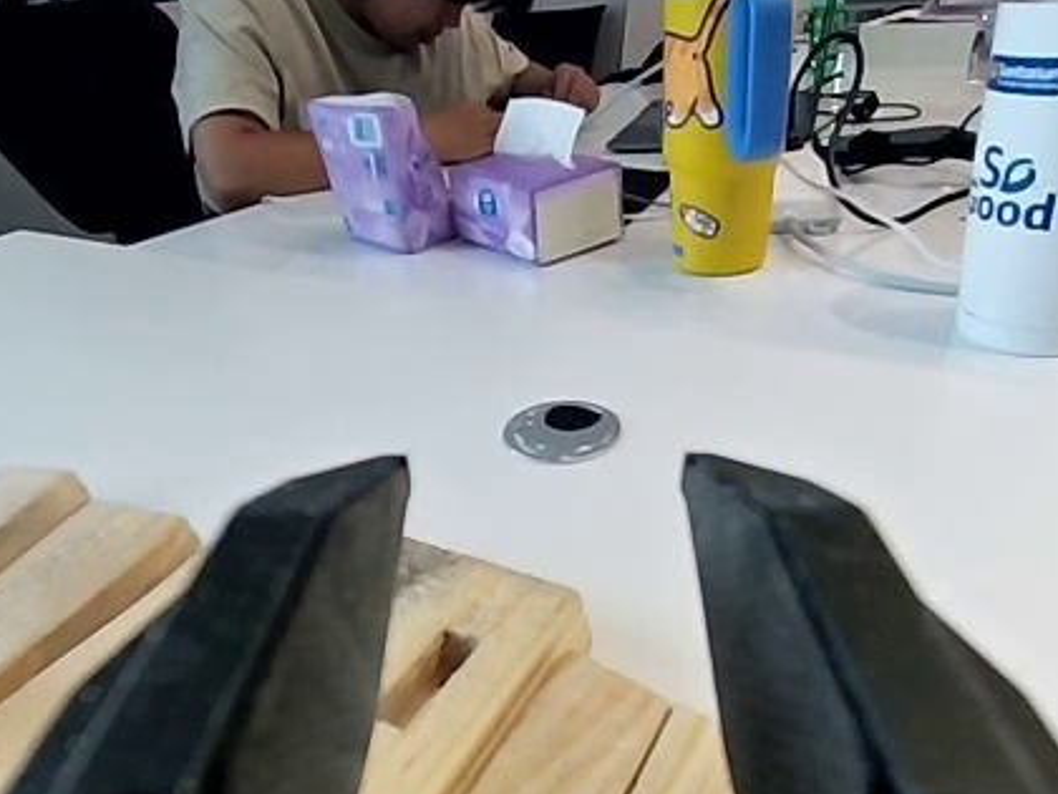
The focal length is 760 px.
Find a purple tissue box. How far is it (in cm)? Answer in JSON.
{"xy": [542, 212], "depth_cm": 58.7}
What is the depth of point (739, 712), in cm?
7.9
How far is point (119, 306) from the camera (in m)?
0.602
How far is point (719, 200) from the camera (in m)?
0.519
